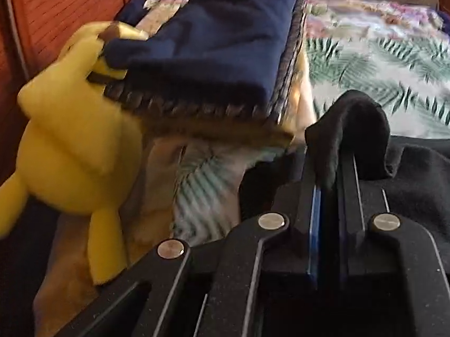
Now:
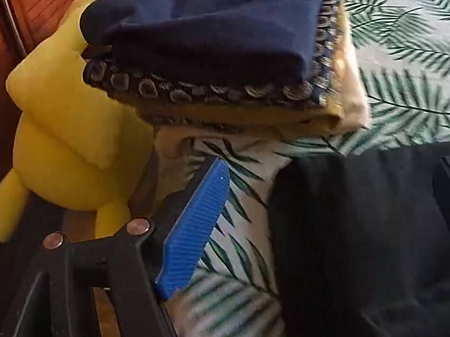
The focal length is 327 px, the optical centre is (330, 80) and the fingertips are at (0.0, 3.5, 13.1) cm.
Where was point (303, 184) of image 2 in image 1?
[264, 177]
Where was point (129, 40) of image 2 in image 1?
[140, 70]
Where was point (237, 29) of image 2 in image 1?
[221, 66]
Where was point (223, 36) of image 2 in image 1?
[211, 71]
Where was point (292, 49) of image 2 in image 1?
[259, 83]
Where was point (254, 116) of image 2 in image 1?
[231, 129]
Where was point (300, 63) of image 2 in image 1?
[265, 94]
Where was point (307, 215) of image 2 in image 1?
[266, 198]
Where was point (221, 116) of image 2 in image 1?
[207, 129]
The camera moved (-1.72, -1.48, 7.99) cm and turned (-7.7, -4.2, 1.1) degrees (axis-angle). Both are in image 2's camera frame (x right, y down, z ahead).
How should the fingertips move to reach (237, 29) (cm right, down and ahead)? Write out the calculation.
In image 1: (221, 66)
Lens distortion: small
With the camera's turn undone = (221, 66) rotated by (7.7, 4.2, -1.1) degrees = (245, 24)
Shift in x = 245 - 237 = 8 px, too small to triangulate
Depth ≈ 17.7 cm
Right of the camera ≈ -5.2 cm
Down from the camera ≈ -2.9 cm
Offset = (right, down, depth) - fingertips = (-5.2, -2.9, 17.7) - (0.0, 3.5, 13.1) = (-5.2, -6.4, 4.6) cm
Between the fingers? no
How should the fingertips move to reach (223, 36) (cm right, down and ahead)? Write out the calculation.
In image 1: (211, 71)
Lens distortion: too large to triangulate
Depth ≈ 17.3 cm
Right of the camera ≈ -5.9 cm
Down from the camera ≈ -2.4 cm
Offset = (right, down, depth) - fingertips = (-5.9, -2.4, 17.3) - (0.0, 3.5, 13.1) = (-5.9, -5.9, 4.2) cm
Between the fingers? no
